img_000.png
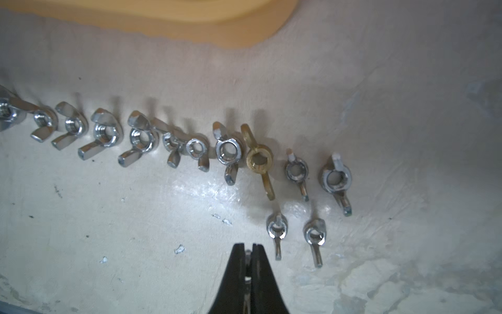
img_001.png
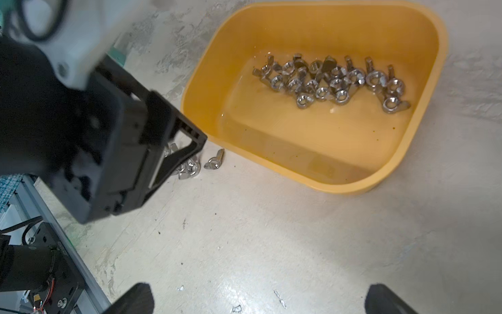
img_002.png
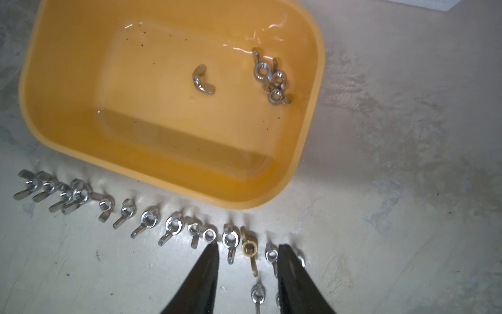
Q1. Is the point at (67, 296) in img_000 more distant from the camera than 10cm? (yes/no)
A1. yes

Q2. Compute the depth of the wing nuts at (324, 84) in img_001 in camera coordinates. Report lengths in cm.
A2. Looks like 27.8cm.

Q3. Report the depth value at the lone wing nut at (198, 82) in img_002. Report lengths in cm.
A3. It's roughly 20.7cm from the lens.

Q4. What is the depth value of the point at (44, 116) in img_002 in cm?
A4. That's 15.8cm.

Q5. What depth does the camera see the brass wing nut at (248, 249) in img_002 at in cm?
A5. Close to 20.2cm.

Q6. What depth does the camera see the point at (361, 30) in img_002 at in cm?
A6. 20.1cm or so.

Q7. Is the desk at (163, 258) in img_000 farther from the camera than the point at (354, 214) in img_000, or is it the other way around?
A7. The desk at (163, 258) in img_000 is further.

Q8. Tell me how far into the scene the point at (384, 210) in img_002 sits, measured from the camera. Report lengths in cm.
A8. About 19.9cm.

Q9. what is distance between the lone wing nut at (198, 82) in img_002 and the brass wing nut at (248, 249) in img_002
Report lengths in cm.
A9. Straight line: 18.8cm.

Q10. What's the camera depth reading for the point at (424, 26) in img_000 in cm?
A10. 10.5cm.

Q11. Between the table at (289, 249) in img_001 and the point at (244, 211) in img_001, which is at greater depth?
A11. Probably the point at (244, 211) in img_001.

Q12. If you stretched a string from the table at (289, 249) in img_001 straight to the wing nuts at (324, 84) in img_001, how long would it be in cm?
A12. Roughly 18.3cm in a straight line.

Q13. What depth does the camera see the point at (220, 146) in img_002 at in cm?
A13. Roughly 20.8cm.

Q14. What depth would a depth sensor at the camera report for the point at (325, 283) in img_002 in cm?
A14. The depth is 20.2cm.

